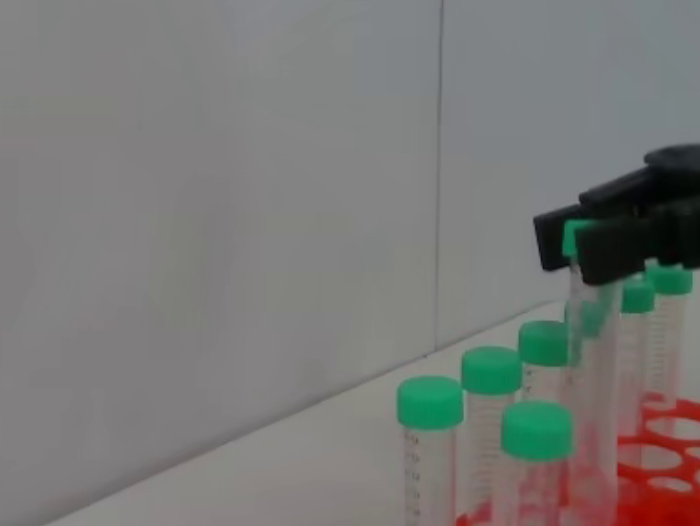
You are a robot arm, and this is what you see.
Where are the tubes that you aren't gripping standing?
They are standing in a red rack.

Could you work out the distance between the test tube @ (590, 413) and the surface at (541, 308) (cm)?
40.1 cm

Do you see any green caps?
Yes, several.

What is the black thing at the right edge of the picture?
A robot gripper.

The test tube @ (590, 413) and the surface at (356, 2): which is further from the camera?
The surface at (356, 2)

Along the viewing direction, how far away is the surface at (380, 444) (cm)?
57.5 cm

